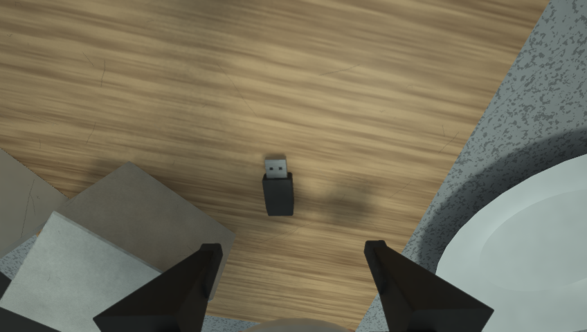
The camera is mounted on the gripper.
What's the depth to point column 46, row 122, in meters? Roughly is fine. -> I'd say 0.13 m.
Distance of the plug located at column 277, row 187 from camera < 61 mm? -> no
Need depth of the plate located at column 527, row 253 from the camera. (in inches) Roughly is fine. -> Roughly 6 in from the viewpoint.
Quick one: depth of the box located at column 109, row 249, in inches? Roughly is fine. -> I'd say 4 in.
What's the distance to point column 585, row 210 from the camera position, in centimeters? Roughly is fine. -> About 14 cm from the camera.
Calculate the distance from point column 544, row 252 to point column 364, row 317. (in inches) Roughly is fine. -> Approximately 6 in.
